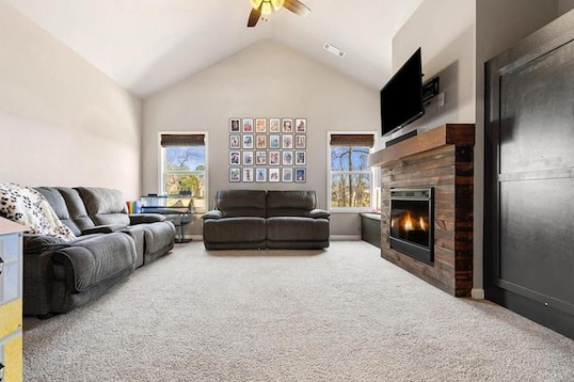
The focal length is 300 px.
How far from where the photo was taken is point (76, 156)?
11.4 feet

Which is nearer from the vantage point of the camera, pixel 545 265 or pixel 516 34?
pixel 545 265

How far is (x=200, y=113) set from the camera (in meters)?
5.40

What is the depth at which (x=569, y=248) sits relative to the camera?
1.77 m

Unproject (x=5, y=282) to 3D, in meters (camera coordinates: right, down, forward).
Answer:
(-0.97, 0.32, 0.96)

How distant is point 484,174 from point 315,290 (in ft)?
5.34

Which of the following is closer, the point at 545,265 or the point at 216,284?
the point at 545,265

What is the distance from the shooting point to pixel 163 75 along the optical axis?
4.91 metres

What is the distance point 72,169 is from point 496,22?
4.45 m

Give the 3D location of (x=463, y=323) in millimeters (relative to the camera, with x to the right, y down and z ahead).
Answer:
(1075, 816, 1864)

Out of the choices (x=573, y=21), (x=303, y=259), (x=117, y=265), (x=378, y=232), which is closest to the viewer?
(x=573, y=21)

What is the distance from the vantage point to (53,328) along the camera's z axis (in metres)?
1.65

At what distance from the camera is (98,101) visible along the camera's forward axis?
155 inches

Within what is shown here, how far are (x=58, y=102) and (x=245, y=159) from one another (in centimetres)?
291

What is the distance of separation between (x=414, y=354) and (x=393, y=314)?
54 centimetres

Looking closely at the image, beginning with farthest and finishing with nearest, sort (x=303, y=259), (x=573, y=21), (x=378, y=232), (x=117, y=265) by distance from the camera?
(x=378, y=232) > (x=303, y=259) > (x=117, y=265) > (x=573, y=21)

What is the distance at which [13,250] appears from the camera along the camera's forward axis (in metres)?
1.00

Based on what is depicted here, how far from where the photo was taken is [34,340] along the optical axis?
1488 mm

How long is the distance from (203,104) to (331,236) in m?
3.36

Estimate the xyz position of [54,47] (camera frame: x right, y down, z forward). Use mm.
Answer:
(-2494, -1537, 3081)

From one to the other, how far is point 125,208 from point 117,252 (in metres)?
2.03

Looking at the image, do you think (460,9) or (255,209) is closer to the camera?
(460,9)

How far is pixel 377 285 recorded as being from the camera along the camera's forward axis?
2662mm
